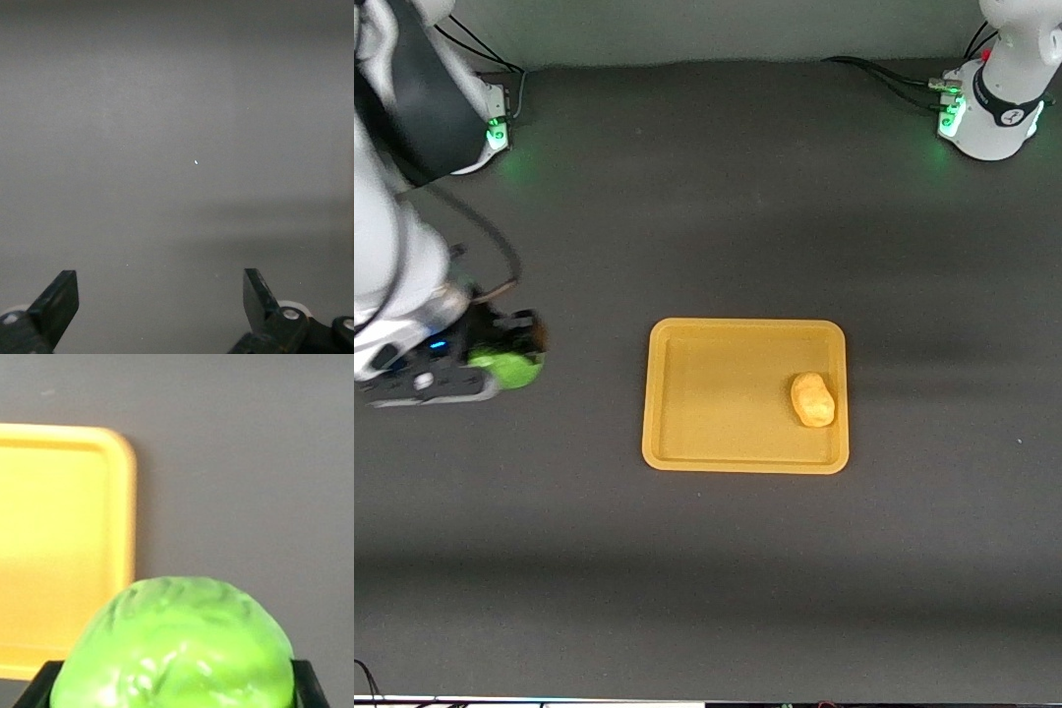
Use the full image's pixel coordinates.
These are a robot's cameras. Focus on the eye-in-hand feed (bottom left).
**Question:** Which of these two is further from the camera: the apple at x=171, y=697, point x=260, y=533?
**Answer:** Point x=260, y=533, I'd say.

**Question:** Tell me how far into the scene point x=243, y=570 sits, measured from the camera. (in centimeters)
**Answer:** Estimated at 50.5 centimeters.

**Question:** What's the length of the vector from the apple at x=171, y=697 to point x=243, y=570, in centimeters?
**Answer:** Around 39.2 centimeters, point to point.

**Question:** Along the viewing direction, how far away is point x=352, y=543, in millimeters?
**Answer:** Estimated at 489 millimeters.

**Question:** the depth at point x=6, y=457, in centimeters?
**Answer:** Point x=6, y=457 sits about 50.4 centimeters away.

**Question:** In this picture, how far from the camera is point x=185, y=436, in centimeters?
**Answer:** It's roughly 48.4 centimeters from the lens.

